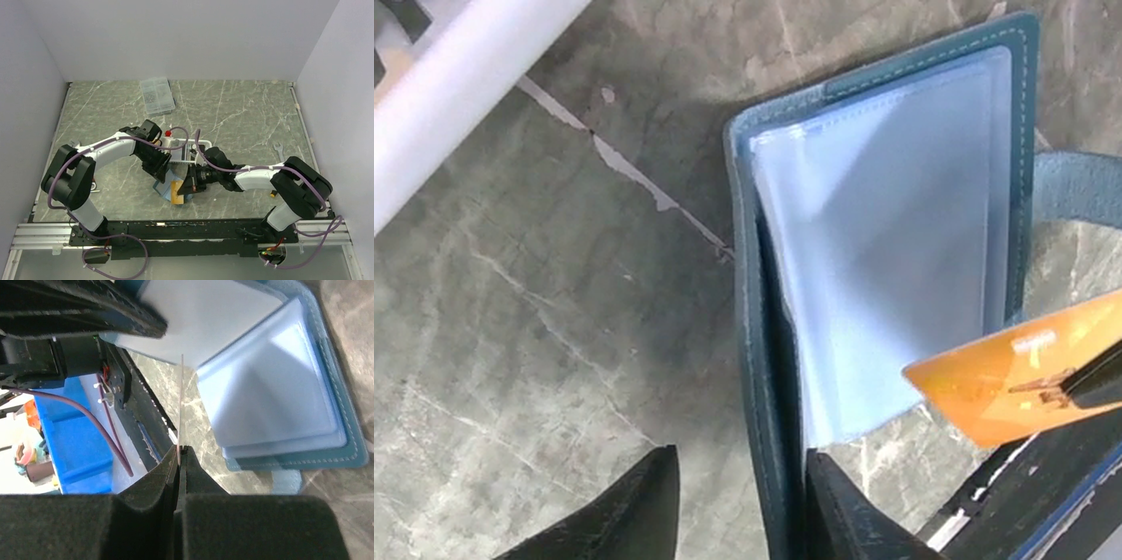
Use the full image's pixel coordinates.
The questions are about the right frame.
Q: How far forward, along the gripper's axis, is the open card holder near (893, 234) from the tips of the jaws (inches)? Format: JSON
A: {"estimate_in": 2.4}
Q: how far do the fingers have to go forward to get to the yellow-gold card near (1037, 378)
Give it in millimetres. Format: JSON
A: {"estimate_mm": 21}
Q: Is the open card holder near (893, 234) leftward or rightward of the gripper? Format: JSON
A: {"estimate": "right"}
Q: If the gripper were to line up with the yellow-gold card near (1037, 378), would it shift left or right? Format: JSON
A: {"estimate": "right"}
